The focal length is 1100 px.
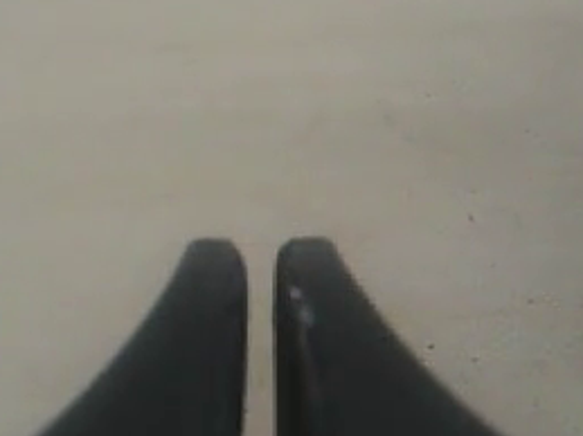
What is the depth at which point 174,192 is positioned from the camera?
403 millimetres

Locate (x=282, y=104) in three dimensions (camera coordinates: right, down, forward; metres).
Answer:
(-0.004, -0.045, 0.440)

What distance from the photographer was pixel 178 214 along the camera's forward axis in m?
0.39

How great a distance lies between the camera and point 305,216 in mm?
388

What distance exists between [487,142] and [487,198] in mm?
32

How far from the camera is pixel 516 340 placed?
34.1cm

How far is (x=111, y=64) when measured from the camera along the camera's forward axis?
471mm

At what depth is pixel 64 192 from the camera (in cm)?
40.8

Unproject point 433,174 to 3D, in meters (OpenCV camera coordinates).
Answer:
(0.051, -0.016, 0.404)

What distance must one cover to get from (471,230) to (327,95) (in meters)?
0.09

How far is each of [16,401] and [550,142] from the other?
209 mm

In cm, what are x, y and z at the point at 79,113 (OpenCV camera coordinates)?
(-8.5, -4.2, 44.4)

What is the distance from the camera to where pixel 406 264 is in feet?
1.21

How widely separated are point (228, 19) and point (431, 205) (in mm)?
152

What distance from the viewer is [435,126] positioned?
1.393 ft

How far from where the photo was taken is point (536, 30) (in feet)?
1.53
